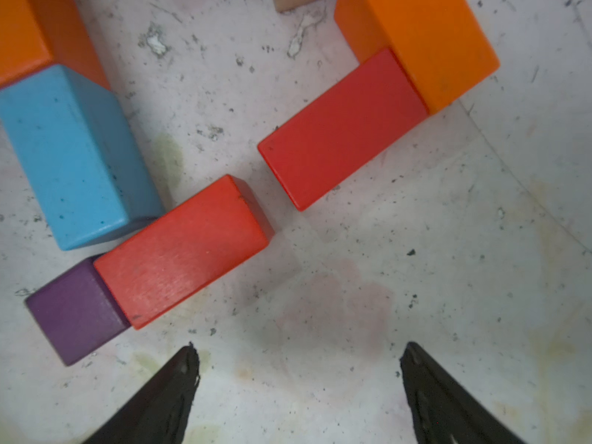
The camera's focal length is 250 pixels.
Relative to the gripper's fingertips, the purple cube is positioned 0.084 metres to the left, 0.017 metres up and 0.007 metres forward.
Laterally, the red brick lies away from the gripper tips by 0.043 metres to the left.
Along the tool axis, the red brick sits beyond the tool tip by 0.016 metres.
